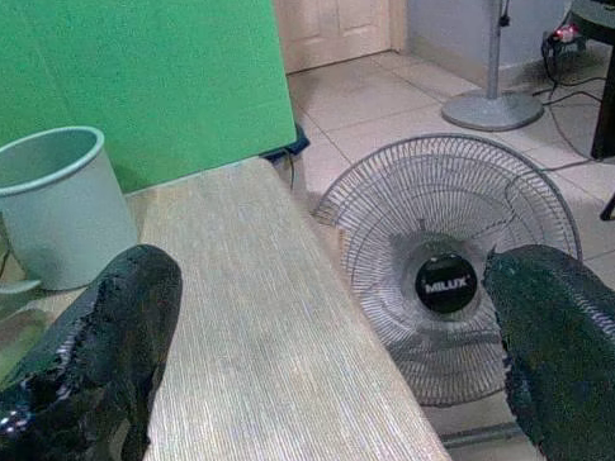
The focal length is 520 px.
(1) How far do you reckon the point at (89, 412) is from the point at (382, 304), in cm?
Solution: Looks like 76.9 centimetres.
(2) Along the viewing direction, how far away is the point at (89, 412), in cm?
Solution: It's 6.2 centimetres away.
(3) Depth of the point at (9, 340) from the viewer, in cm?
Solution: About 27.7 centimetres.
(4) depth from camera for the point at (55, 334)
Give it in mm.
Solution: Around 67 millimetres.
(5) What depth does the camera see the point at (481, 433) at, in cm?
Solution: Its depth is about 91.2 centimetres.
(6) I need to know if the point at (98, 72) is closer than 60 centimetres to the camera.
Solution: yes
